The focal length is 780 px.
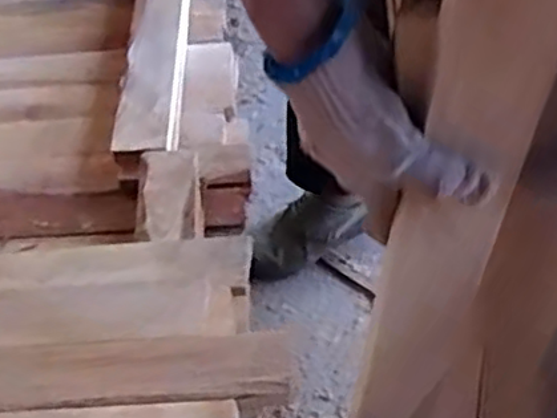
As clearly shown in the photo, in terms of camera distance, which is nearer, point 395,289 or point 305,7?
point 305,7

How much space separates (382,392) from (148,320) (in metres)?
0.218

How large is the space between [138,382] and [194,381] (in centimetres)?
4.7

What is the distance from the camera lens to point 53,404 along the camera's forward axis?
0.620 m

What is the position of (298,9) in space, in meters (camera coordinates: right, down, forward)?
(0.010, -0.096, 0.397)

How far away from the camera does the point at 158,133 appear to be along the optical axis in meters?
0.892

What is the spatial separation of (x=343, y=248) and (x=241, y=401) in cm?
42.9

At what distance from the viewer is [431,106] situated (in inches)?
16.40

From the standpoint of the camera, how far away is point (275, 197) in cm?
113.6

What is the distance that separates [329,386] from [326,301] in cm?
12.5

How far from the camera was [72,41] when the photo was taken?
3.670 ft

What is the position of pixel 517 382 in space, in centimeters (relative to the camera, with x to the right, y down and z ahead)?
(19.9, 14.5, 63.1)

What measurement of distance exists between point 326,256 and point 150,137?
0.291 meters

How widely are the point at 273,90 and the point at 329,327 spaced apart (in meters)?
0.461

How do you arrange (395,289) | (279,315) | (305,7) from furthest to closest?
(279,315)
(395,289)
(305,7)

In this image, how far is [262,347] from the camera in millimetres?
641

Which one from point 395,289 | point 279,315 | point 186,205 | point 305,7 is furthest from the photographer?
point 279,315

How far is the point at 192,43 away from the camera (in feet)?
3.498

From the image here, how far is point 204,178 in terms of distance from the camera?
2.892 feet

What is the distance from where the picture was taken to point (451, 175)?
423 millimetres

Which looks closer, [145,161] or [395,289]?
[395,289]

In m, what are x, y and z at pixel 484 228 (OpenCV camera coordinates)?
(0.127, 0.013, 0.478)
